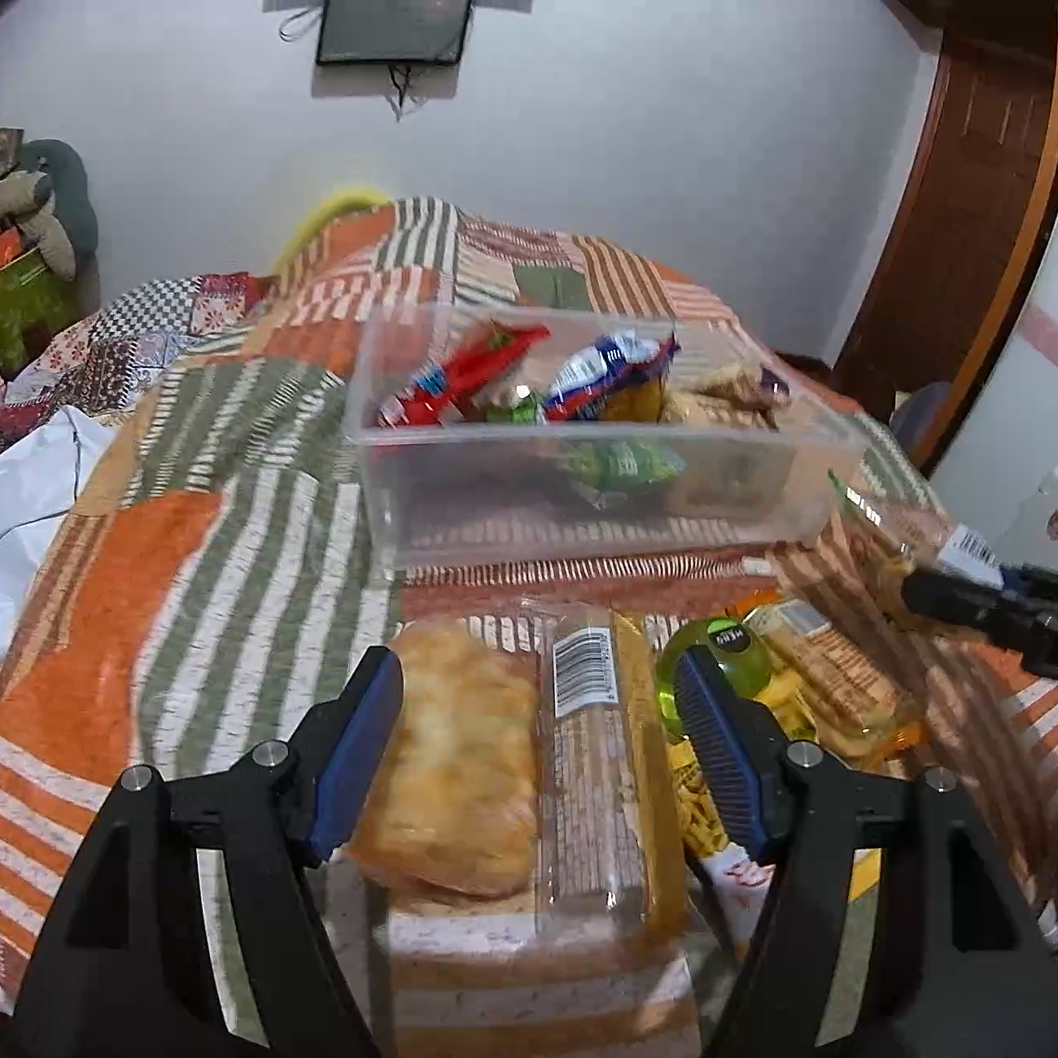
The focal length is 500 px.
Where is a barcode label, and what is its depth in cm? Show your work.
Position in the image: (583, 655)
Endpoints: (553, 675), (615, 669)
Span in pixels = √((615 - 553)² + (675 - 669)²) = 62 px
Actual span ≈ 2.0 cm
Depth = focal length · actual span / span in pixels = 500 · 2.0 / 62 = 16.1 cm
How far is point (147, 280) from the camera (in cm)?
105.9
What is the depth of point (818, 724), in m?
0.159
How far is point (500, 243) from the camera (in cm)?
64.2
